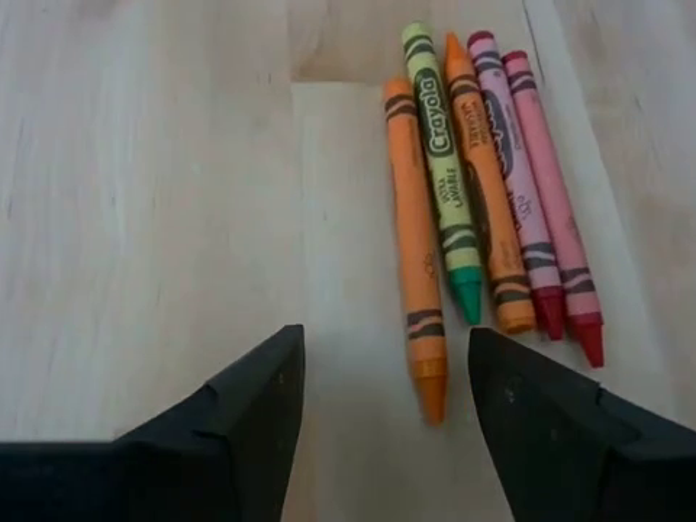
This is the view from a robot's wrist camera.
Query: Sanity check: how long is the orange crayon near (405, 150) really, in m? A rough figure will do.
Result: 0.09 meters
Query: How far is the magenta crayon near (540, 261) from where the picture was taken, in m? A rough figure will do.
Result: 0.12 meters
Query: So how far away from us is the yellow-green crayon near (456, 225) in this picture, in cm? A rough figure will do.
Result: 12 centimeters
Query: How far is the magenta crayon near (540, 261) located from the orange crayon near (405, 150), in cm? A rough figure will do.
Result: 4 centimeters
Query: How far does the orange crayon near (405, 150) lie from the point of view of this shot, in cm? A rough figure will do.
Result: 12 centimeters
